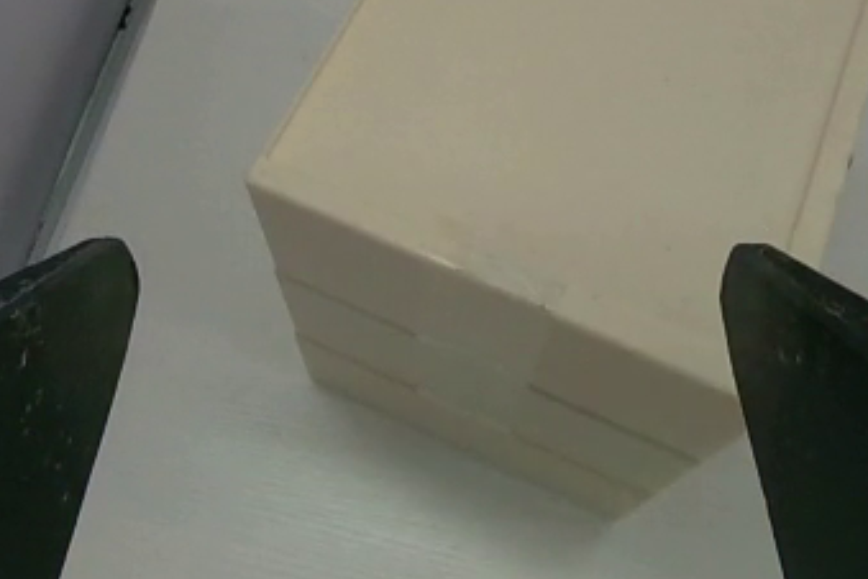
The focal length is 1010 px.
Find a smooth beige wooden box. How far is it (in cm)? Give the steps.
Position in the image: (592, 83)
Opposite edges: (360, 3), (830, 218)
Apparent size = √((830 - 360)² + (218 - 3)²) = 517 px
Actual size ≈ 16.1 cm
Depth = focal length × actual size / apparent size = 1010 × 16.1 / 517 = 31.5 cm
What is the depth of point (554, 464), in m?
0.439
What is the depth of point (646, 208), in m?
0.298
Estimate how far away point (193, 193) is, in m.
0.550
